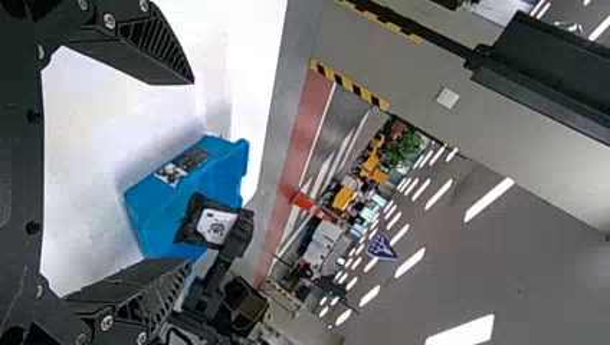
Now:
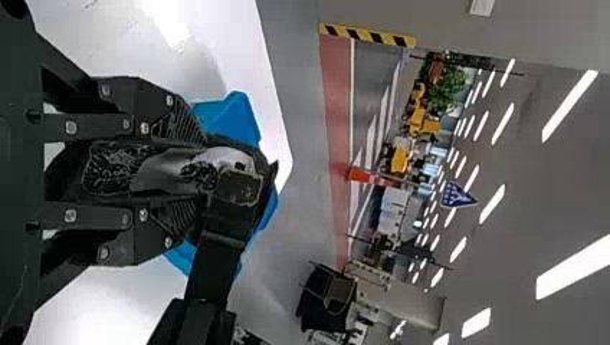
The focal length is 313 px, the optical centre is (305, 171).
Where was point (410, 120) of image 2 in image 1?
[363, 164]
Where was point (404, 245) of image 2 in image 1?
[323, 278]
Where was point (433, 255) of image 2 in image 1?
[346, 295]
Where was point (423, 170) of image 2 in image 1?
[361, 213]
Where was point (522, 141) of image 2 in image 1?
[450, 215]
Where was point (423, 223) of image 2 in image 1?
[346, 262]
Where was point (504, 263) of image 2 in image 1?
[404, 319]
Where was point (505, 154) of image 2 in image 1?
[433, 222]
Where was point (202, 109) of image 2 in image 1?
[210, 144]
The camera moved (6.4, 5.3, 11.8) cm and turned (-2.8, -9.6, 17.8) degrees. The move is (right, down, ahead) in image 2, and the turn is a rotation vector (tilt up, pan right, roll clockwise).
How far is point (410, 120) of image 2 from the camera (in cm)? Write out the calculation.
Match in image 1: (363, 164)
Lens distortion: small
Corrected for the turn = (363, 164) rotated by (2.8, 9.6, -17.8) degrees = (411, 122)
Disparity in y = 122 − 120 = 2 px, too small to triangulate
Depth by eye ≈ 978.5 cm
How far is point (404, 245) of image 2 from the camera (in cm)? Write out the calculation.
Match in image 1: (323, 278)
Lens distortion: small
Corrected for the turn = (323, 278) rotated by (2.8, 9.6, -17.8) degrees = (406, 246)
Disparity in x = 406 − 404 = 2 px, too small to triangulate
Depth by eye ≈ 919.7 cm
